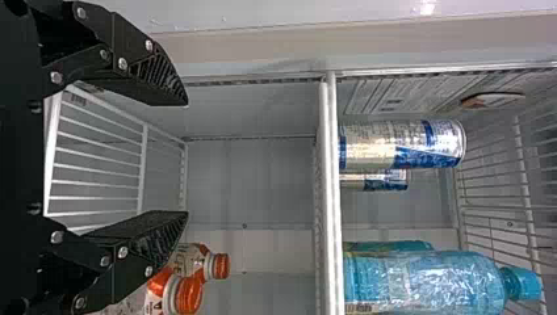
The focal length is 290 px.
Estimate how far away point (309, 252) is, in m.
0.567
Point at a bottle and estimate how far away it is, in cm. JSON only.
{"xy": [175, 292], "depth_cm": 31.0}
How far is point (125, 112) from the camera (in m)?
0.408
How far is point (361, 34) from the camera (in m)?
0.238
